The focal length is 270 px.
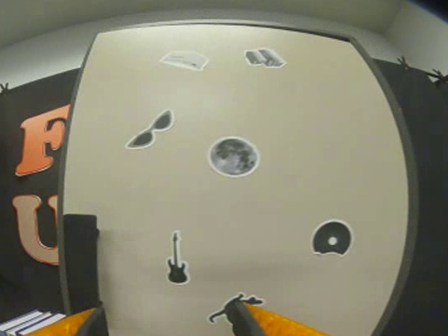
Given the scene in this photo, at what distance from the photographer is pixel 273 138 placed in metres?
0.239

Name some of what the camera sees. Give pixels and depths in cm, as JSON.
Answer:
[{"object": "cabinet door", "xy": [239, 225], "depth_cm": 22.1}]

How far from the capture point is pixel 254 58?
0.853ft

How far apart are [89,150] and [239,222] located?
0.157 meters

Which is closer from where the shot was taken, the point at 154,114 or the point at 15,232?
the point at 154,114

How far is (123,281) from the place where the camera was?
209 mm

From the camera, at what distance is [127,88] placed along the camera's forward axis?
0.251 metres

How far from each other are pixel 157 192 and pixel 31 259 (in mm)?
727

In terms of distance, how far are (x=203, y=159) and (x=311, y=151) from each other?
0.319 ft

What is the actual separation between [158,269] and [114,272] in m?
0.042

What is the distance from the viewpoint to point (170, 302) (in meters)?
0.208

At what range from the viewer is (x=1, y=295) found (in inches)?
23.25

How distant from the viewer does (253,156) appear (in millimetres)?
234

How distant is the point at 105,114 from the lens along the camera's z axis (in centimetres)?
24.3

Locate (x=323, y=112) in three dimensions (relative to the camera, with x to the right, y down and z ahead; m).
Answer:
(0.097, -0.065, 0.247)

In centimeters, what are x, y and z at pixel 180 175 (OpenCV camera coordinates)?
(-3.6, 0.7, 22.9)

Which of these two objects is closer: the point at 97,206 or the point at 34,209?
the point at 97,206

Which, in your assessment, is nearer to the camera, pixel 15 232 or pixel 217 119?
pixel 217 119
